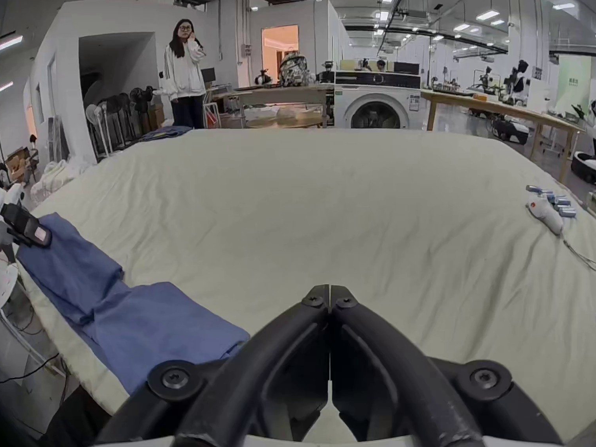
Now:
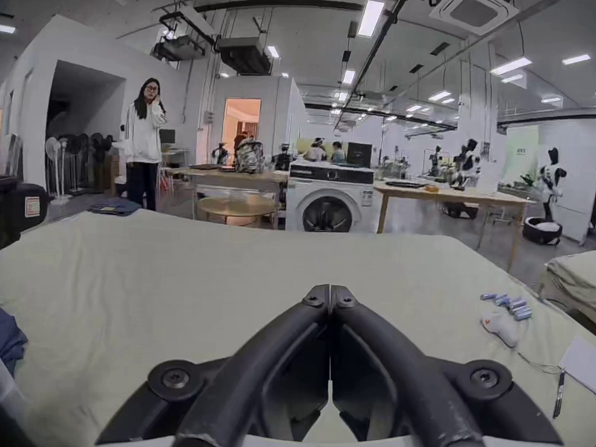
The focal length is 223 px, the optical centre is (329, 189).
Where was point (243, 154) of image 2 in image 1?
[287, 69]
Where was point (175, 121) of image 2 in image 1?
[213, 59]
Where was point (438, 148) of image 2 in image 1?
[488, 69]
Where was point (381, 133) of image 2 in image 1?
[429, 54]
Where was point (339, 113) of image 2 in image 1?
[382, 33]
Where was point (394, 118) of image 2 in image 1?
[441, 38]
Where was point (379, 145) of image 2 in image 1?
[426, 66]
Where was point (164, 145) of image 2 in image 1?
[206, 82]
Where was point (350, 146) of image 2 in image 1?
[396, 65]
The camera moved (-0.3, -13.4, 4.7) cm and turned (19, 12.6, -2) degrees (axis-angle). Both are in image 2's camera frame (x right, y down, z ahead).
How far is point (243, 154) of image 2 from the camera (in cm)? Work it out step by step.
In image 1: (287, 69)
Lens distortion: too large to triangulate
Depth by eye ≈ 165.8 cm
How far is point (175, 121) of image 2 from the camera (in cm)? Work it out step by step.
In image 1: (213, 59)
Lens distortion: too large to triangulate
Depth by eye ≈ 509.8 cm
